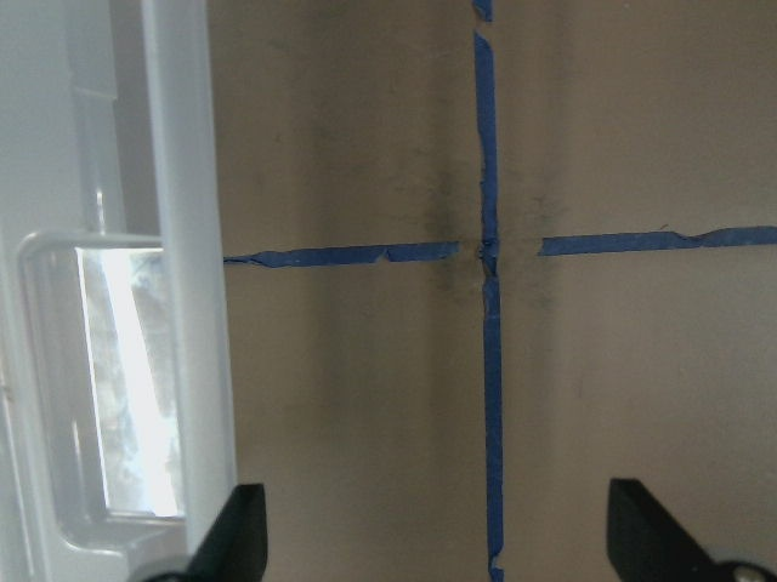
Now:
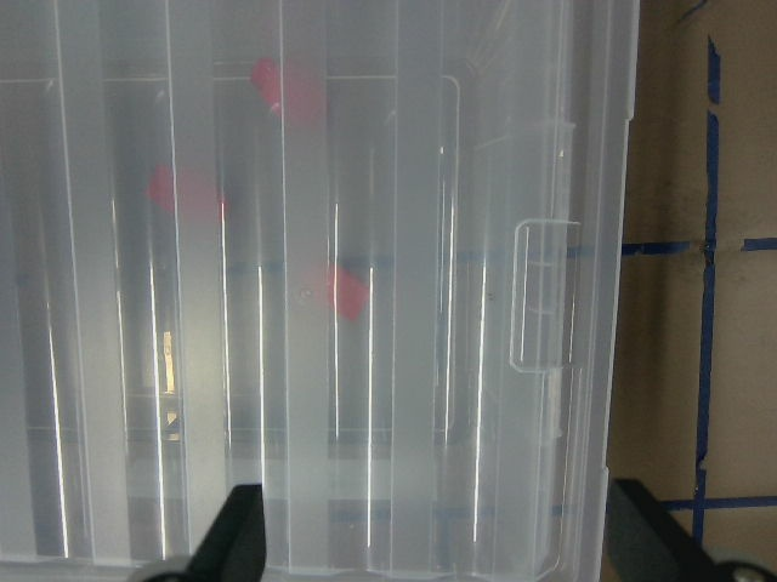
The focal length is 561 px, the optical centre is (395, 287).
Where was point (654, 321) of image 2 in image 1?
[412, 361]
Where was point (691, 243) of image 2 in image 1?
[460, 244]
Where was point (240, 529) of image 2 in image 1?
on the gripper
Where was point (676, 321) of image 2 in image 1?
[445, 361]
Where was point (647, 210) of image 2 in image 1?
[389, 194]
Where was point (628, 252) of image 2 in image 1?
[363, 259]
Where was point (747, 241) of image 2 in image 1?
[546, 242]
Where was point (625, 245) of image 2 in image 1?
[354, 248]
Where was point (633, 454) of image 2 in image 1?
[394, 547]
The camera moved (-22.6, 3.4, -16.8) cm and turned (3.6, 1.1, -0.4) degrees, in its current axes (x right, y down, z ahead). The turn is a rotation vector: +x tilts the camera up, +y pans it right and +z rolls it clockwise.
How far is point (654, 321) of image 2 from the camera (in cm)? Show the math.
Same point in image 1: (412, 361)
Lens distortion: small
Corrected for the turn = (412, 361) rotated by (-3.6, -1.1, 0.4) degrees = (401, 397)
Parallax in x = 401 - 654 = -253 px
Pixels from centre = 401 - 395 = 6 px
Depth = (focal length * move right - pixels from centre * move ahead) / parallax = (561 * (-22.6) - 6 * (-16.8)) / (-253) = (-12678.6 - (-100.8)) / (-253) = -12577.8 / (-253) = 49.7 cm
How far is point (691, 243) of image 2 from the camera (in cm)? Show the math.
Same point in image 1: (460, 244)
Lens distortion: small
Corrected for the turn = (460, 244) rotated by (-3.6, -1.1, 0.4) degrees = (449, 280)
Parallax in x = 449 - 691 = -242 px
Pixels from centre = 449 - 395 = 54 px
Depth = (focal length * move right - pixels from centre * move ahead) / parallax = (561 * (-22.6) - 54 * (-16.8)) / (-242) = (-12678.6 - (-907.2)) / (-242) = -11771.4 / (-242) = 48.6 cm
